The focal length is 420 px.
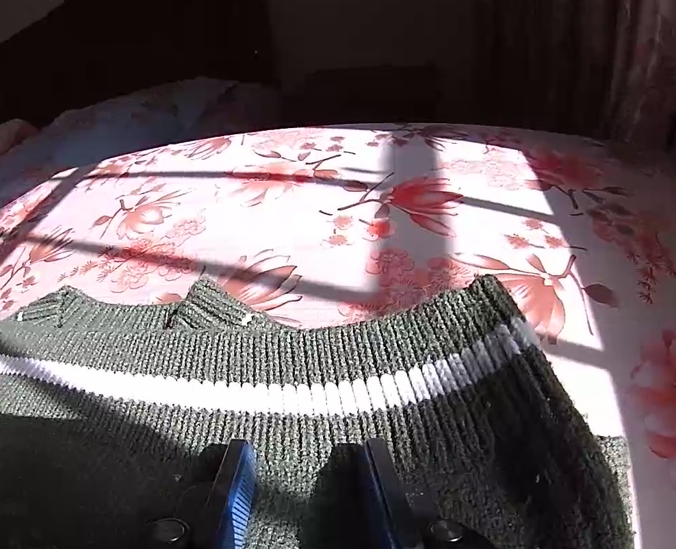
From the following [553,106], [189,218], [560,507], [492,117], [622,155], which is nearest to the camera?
[560,507]

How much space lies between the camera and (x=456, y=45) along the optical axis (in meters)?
1.35

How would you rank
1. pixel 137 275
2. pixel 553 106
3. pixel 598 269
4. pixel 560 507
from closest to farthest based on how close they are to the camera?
pixel 560 507
pixel 598 269
pixel 137 275
pixel 553 106

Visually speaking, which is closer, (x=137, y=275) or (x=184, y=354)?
(x=184, y=354)

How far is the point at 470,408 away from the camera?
117mm

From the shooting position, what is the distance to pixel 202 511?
0.07 meters

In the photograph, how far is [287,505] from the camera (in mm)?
108

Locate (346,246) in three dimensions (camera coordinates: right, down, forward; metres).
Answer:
(0.005, -0.016, 0.237)

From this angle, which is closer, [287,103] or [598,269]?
[598,269]

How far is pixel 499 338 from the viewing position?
12.1 cm

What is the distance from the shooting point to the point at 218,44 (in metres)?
1.39

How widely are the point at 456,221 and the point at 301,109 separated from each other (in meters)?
1.22

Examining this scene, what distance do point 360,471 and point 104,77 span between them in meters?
1.90

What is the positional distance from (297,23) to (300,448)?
64.18 inches

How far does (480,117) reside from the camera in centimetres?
129.1

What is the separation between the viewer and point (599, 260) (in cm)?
21.2

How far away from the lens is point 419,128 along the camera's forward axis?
1.214 ft

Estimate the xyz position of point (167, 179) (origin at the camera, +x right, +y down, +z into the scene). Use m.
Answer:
(-0.149, -0.088, 0.348)

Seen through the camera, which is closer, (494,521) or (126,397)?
(494,521)

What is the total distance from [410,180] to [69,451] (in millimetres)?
261

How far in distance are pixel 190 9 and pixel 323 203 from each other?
1516 mm

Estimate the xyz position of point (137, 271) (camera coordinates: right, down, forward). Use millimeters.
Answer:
(-126, -5, 244)

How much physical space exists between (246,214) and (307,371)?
0.16 m
